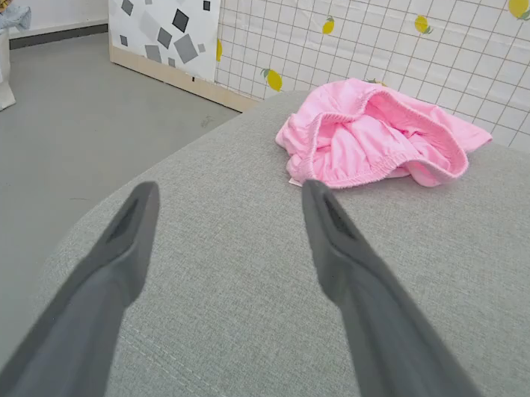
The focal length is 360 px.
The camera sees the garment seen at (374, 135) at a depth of 36.3 centimeters.
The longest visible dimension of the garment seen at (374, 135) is 23.2 centimeters.
